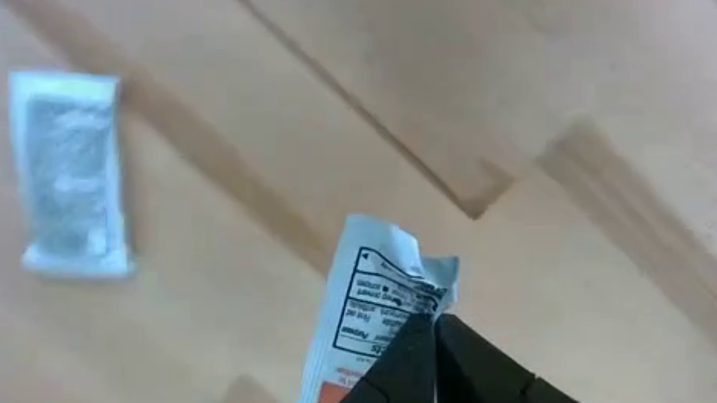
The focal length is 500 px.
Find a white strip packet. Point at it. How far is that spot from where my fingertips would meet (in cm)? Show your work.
Where the fingertips would meet: at (445, 343), depth ~ 10.9 cm
White strip packet: at (60, 101), depth ~ 13.8 cm
Ahead = object depth - fingertip depth = 13.8 - 10.9 = 2.9 cm
Right of the fingertips ~ -10.4 cm
Down from the fingertips ~ -6.2 cm
Straight-line distance = sqrt(ahead**2 + right**2 + down**2) = sqrt(2.9**2 + (-10.4)**2 + (-6.2)**2) = 12.5 cm
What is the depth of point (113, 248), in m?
0.150
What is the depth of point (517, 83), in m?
0.137
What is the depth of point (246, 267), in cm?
15.3
